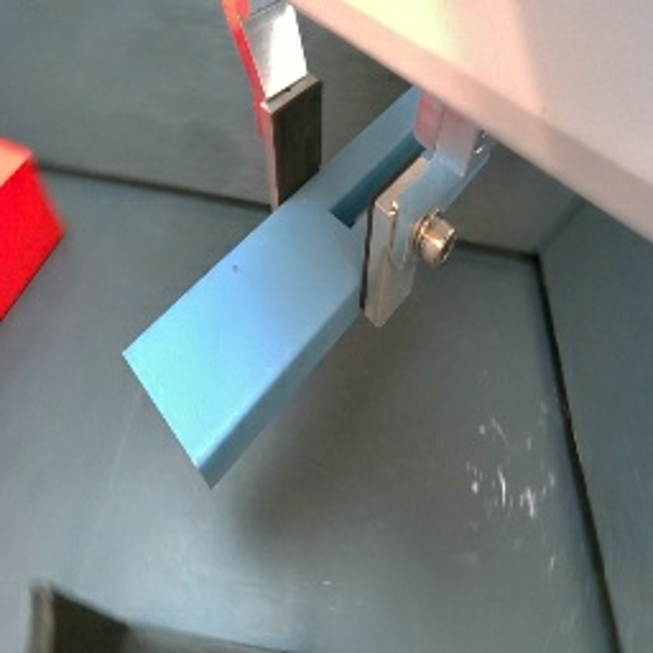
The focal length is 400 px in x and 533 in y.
(1) Give me the range from the camera to the spot at pixel (644, 424).
[A] 203 mm [B] 113 mm [C] 364 mm
Solution: A
(2) What's the as-the-crow-flies distance from the spot at pixel (360, 172) to the spot at pixel (529, 572)?
[A] 170 mm [B] 742 mm [C] 1549 mm [D] 355 mm
Solution: A
(3) Work out how far the spot at pixel (475, 432) is from the spot at pixel (644, 424).
[A] 173 mm [B] 81 mm [C] 38 mm
Solution: B
(4) depth of the spot at pixel (177, 269)
[A] 269 mm [B] 69 mm [C] 35 mm [D] 136 mm
Solution: A
